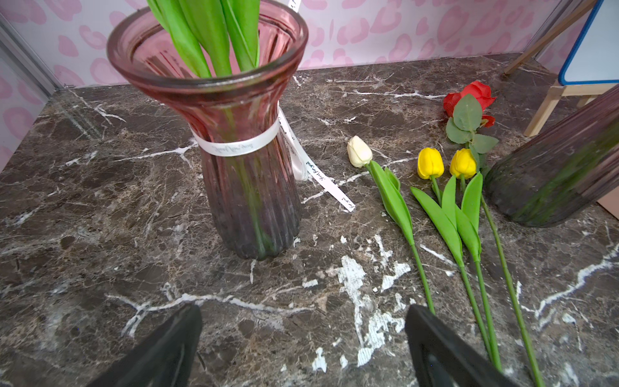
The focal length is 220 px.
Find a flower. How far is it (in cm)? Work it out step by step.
Location: (430, 167)
Opposite edges: (430, 148), (430, 176)
Span in the image = 176 − 148 = 28 px
Physical span ≈ 4.1 cm
Distance from the camera = focal length × physical span / span in the image = 220 × 4.1 / 28 = 32.2 cm
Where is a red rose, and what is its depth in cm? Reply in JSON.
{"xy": [476, 89], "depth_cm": 36.7}
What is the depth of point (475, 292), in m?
0.256
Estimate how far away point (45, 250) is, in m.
0.264
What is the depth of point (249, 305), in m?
0.240
